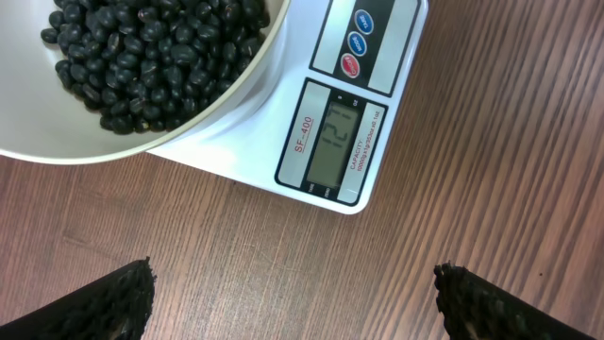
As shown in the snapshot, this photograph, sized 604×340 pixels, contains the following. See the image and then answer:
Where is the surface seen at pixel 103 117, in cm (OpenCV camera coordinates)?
(-10.7, -2.8, 16.2)

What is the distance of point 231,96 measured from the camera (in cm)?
11.0

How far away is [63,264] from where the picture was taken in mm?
213

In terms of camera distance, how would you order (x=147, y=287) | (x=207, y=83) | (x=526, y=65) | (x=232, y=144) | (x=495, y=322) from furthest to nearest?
(x=526, y=65) → (x=232, y=144) → (x=207, y=83) → (x=147, y=287) → (x=495, y=322)

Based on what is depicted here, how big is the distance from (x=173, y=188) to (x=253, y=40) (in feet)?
0.379

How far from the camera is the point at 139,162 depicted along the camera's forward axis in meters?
0.211

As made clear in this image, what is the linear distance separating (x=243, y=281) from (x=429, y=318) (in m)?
0.132

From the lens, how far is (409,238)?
0.211 metres

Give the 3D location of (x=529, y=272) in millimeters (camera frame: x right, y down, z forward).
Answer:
(158, 71, 211)

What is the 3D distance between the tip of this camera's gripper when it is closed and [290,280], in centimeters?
12.4

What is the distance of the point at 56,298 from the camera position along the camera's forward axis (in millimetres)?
213

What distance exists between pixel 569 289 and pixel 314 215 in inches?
7.30

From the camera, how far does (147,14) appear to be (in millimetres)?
153

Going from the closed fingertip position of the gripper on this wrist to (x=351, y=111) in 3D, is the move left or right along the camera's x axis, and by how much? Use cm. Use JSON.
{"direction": "right", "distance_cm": 3.1}

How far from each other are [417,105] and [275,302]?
0.550 feet

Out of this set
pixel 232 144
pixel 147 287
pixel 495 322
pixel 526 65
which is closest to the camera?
pixel 495 322

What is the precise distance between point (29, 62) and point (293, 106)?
141mm

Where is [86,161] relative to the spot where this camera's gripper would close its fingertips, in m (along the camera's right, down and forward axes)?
(-0.075, -0.037, 0.011)

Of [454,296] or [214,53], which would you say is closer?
[454,296]

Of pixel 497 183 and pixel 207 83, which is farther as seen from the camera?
pixel 497 183

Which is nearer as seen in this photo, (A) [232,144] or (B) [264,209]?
(A) [232,144]

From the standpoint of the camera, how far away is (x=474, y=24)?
0.682 ft

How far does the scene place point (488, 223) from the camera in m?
0.211

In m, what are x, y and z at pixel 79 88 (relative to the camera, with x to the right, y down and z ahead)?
(-0.120, -0.044, 0.163)

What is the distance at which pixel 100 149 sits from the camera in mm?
133

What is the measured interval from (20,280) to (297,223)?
200 mm

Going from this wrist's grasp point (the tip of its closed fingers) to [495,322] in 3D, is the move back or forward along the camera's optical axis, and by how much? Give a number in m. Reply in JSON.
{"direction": "back", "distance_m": 0.022}
